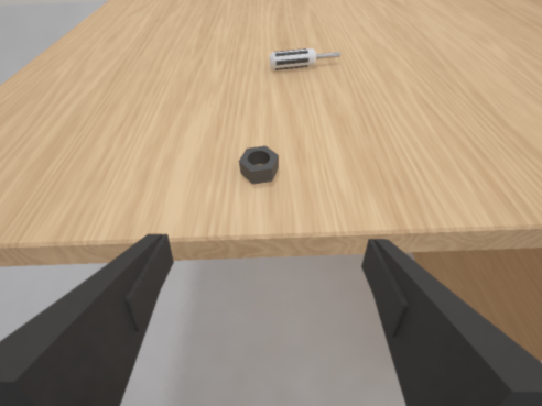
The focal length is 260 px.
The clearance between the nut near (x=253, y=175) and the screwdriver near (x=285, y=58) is 14.8 centimeters.
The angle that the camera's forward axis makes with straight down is 38 deg.
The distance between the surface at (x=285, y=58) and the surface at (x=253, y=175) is 18.1 centimeters.
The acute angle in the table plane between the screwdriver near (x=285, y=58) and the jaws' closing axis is 10 deg.
